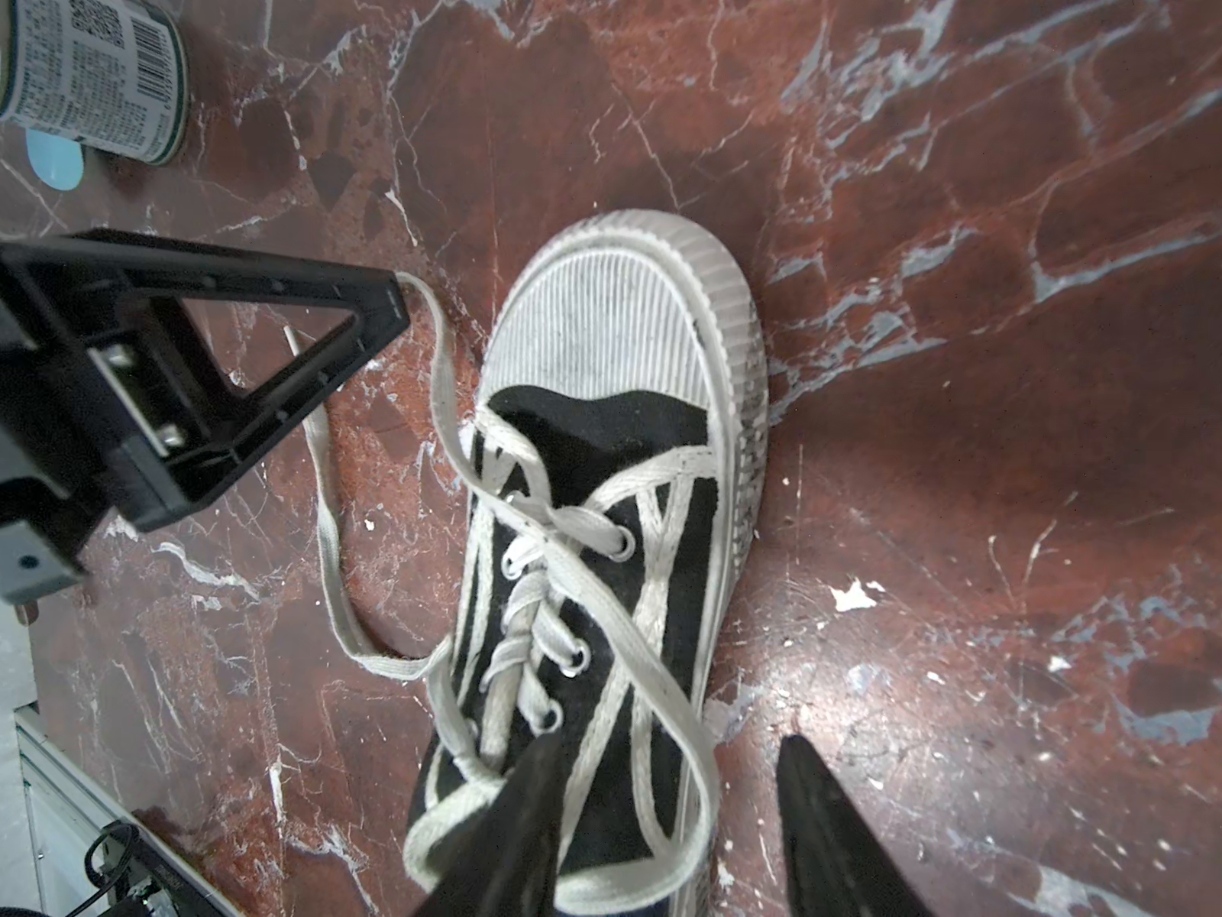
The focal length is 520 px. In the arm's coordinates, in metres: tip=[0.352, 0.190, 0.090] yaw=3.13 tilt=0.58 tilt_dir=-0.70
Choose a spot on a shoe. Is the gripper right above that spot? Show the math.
Shoe: at (609, 466)
Where the gripper would land: (772, 602)
Error right in the image ~ -0.036 m
Error up in the image ~ 0.044 m
Image right, in the arm's axes = (cos(yaw), sin(yaw)) = (cos(3.13), sin(3.13)) = (-1.000, 0.012)
Image up, in the arm's axes = (-sin(yaw), cos(yaw)) = (-0.012, -1.000)
Move = error right * image right + error up * image up = -0.036 * (-1.000, 0.012) + 0.044 * (-0.012, -1.000) = (0.035, -0.044) m
Target = tip + move = (0.352, 0.190) + (0.035, -0.044) = (0.387, 0.146) m
Distance to move = sqrt(0.035**2 + (-0.044)**2) = 0.056 m
Lined up (within 0.02 m)? 0.056 >= 0.02, so no
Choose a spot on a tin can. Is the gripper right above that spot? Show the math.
Tin can: at (84, 78)
Where the gripper would land: (772, 602)
Error right in the image ~ -0.314 m
Error up in the image ~ 0.201 m
Image right, in the arm's axes = (cos(yaw), sin(yaw)) = (cos(3.13), sin(3.13)) = (-1.000, 0.012)
Image up, in the arm's axes = (-sin(yaw), cos(yaw)) = (-0.012, -1.000)
Move = error right * image right + error up * image up = -0.314 * (-1.000, 0.012) + 0.201 * (-0.012, -1.000) = (0.312, -0.205) m
Target = tip + move = (0.352, 0.190) + (0.312, -0.205) = (0.664, -0.015) m
Distance to move = sqrt(0.312**2 + (-0.205)**2) = 0.373 m
Lined up (within 0.02 m)? 0.373 >= 0.02, so no
